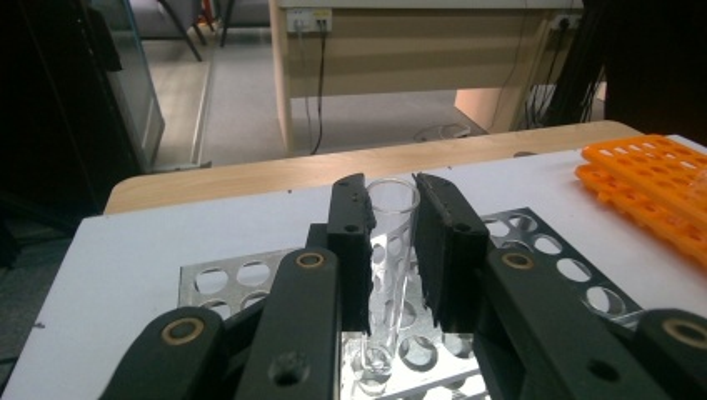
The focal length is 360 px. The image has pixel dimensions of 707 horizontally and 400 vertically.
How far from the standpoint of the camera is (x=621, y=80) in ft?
4.119

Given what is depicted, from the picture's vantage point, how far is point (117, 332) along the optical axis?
25.5cm

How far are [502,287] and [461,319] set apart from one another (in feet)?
0.079

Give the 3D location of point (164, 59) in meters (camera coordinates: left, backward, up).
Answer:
(1.588, -3.020, 1.185)

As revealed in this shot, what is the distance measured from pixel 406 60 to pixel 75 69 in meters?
1.131

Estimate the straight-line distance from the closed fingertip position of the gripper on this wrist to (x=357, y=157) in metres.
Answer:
0.389

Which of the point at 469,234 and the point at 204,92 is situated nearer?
the point at 469,234

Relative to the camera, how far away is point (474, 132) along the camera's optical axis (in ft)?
6.514

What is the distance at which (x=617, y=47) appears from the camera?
1.240m

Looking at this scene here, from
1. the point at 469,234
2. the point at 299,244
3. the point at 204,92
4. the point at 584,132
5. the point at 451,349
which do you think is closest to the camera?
the point at 469,234

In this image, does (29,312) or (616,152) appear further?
(29,312)

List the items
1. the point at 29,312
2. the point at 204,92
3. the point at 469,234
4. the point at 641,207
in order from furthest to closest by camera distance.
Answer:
the point at 204,92 > the point at 29,312 > the point at 641,207 > the point at 469,234

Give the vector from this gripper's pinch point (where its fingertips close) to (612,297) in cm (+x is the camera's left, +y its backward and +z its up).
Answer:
(-13.8, -9.1, -4.8)

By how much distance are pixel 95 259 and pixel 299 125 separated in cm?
145.9

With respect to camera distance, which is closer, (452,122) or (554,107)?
(554,107)

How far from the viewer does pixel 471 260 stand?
0.268 ft

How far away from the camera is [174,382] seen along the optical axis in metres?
0.049

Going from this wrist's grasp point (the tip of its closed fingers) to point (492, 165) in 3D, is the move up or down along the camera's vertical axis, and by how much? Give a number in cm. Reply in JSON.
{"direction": "up", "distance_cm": 5.1}

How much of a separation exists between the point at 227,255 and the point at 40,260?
1.285 m

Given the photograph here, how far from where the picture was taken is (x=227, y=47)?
3.384 m

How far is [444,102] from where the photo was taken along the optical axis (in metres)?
2.365

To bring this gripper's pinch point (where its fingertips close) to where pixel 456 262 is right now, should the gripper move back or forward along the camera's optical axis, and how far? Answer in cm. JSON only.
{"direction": "back", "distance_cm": 3.2}

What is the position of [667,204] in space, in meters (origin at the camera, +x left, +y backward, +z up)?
(-0.293, -0.335, -0.004)

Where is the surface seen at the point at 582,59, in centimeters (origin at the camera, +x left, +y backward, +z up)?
(-82.2, -128.8, 50.6)

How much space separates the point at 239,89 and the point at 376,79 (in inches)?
54.02

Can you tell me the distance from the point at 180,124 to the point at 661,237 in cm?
215.7

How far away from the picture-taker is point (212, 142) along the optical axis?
6.116ft
